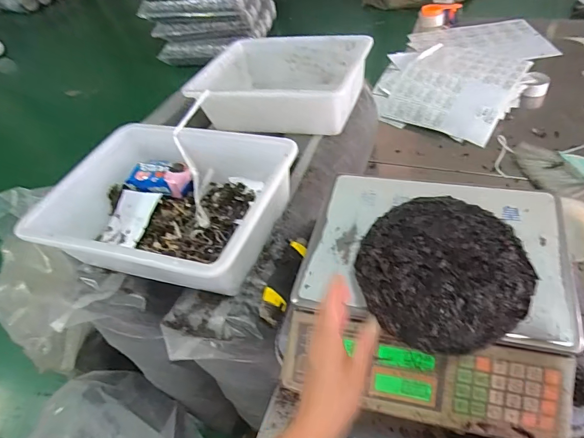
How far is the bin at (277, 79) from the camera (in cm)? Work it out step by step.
Edge pixels: (183, 86), (363, 86)
Real size ≈ 41.6 cm
Size in pixels = 363 - 183 = 180 px
Focal length ≈ 390 px
Distance = focal length · real size / size in pixels = 390 · 41.6 / 180 = 90.1 cm
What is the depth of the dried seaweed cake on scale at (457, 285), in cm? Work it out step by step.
Edge pixels: (354, 275), (537, 276)
Real size ≈ 21.5 cm
Size in pixels = √((537 - 354)² + (276 - 275)²) = 183 px
Distance = focal length · real size / size in pixels = 390 · 21.5 / 183 = 45.8 cm
